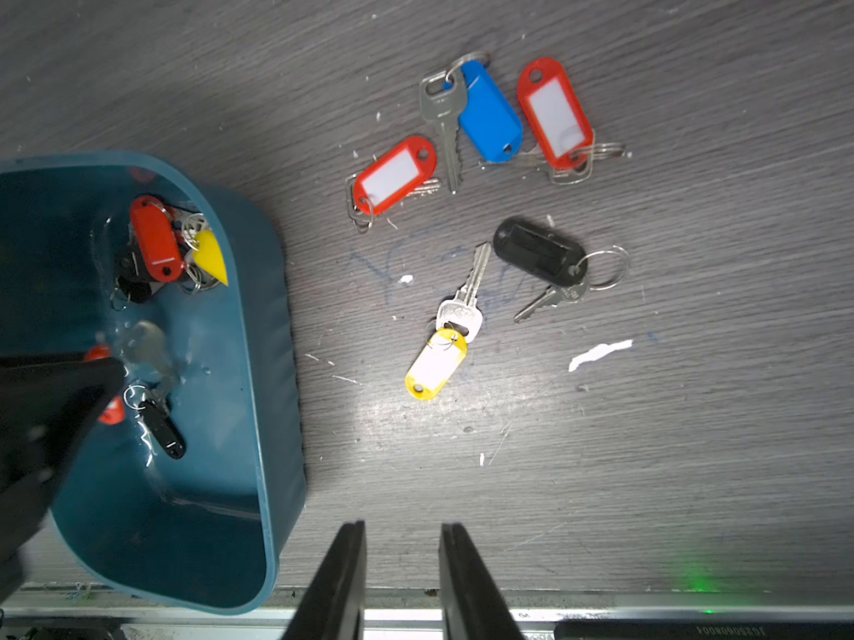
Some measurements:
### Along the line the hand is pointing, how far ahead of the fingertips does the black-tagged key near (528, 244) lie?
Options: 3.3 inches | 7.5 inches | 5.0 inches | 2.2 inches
5.0 inches

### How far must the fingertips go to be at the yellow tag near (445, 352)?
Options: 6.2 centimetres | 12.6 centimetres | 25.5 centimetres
12.6 centimetres

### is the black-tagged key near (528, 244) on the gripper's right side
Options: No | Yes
Yes

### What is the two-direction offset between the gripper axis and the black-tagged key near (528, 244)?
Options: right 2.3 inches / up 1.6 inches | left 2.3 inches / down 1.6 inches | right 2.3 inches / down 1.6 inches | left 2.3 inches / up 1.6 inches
right 2.3 inches / up 1.6 inches

